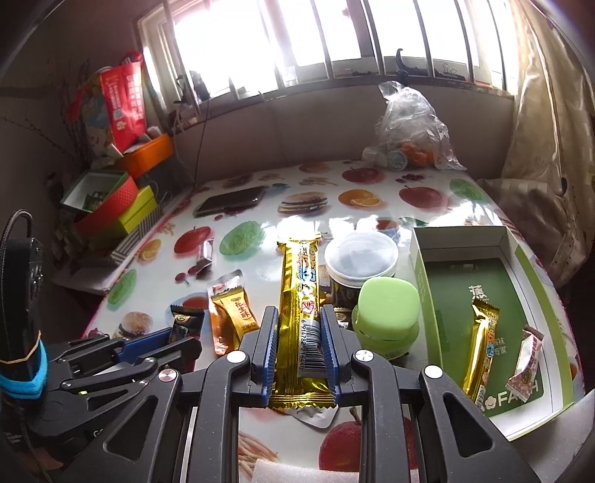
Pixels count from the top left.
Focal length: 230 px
**Question:** Which is the closer of the two, pixel (472, 158) or the long gold snack bar at pixel (298, 297)? Answer in a sentence.
**Answer:** The long gold snack bar at pixel (298, 297) is nearer the lens.

**Question:** what depth is pixel (171, 288) at
Tell me briefly.
**Answer:** Close to 31.9 cm.

**Question:** In terms of depth, which comes first from the camera: pixel (459, 326) or pixel (345, 184)? Tell me briefly.
**Answer:** Going with pixel (459, 326).

